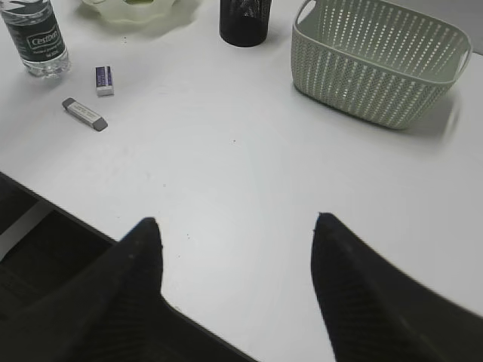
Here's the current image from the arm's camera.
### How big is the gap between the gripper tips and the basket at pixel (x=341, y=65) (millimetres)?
363 millimetres.

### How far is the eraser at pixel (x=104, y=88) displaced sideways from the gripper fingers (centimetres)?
16.6 centimetres to the left.

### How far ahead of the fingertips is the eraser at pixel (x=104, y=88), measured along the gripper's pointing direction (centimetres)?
38.3 centimetres.

